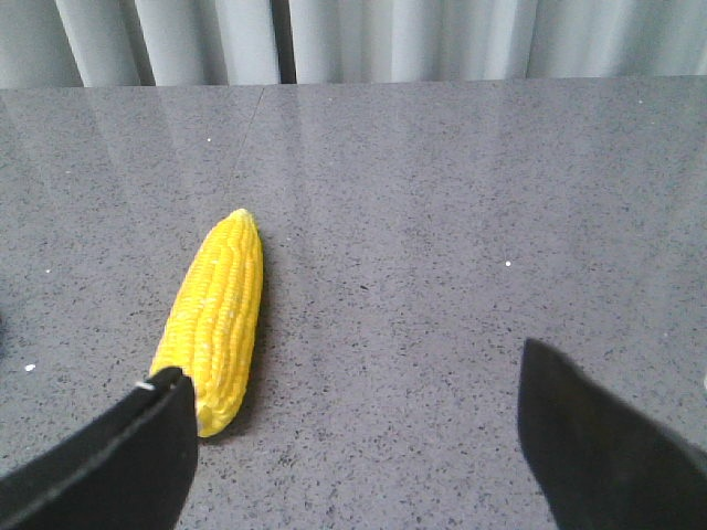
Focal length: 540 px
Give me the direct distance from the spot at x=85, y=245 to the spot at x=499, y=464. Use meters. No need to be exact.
Around 0.34 m

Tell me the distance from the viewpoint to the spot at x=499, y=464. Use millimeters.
Around 275 mm

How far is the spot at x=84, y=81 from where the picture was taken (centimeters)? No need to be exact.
Around 66 cm

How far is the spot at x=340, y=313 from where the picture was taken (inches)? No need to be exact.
Around 14 in

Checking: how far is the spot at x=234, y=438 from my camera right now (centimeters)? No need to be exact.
Around 29 cm

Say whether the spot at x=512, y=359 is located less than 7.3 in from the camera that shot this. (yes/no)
No

